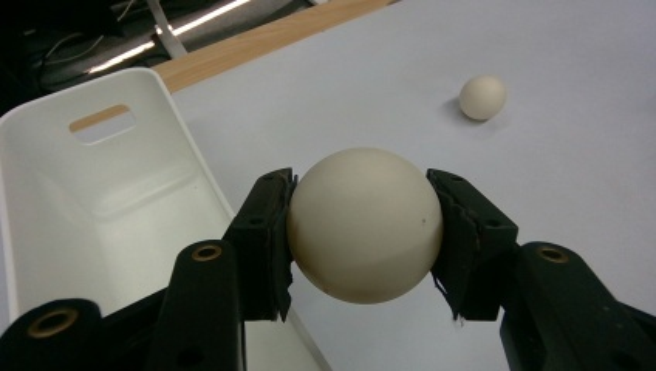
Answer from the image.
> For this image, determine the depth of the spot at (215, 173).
11.5 in
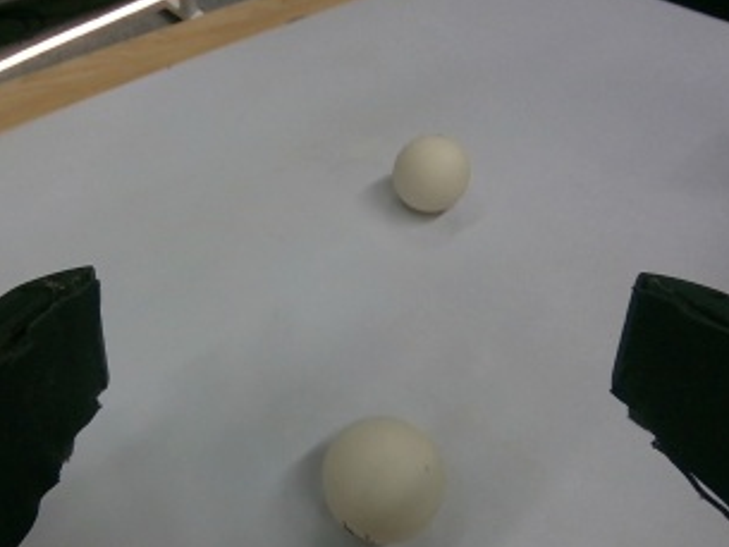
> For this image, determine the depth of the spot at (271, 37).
16.0 in
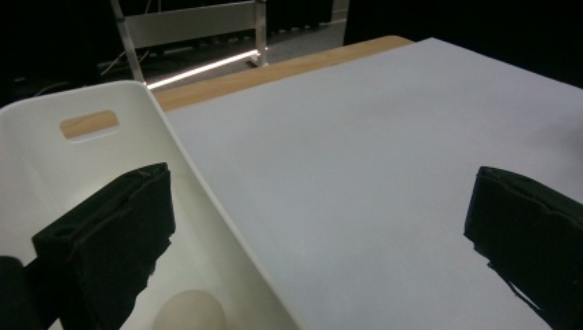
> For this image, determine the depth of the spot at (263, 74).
20.7 in
